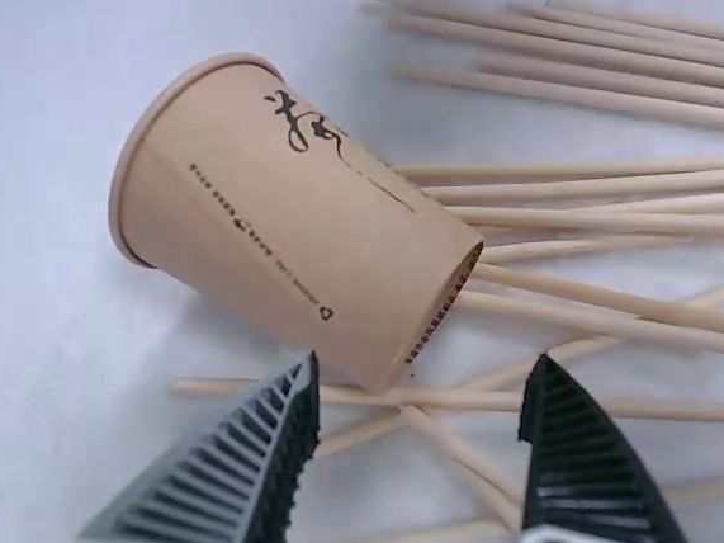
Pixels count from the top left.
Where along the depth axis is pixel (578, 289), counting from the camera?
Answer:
roughly 16.6 cm
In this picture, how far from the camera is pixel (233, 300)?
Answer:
roughly 13.5 cm
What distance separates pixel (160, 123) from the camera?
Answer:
roughly 12.9 cm
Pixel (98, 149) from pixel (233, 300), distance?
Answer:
roughly 12.6 cm
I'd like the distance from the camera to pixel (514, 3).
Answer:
roughly 20.3 cm
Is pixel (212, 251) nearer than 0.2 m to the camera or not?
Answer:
yes
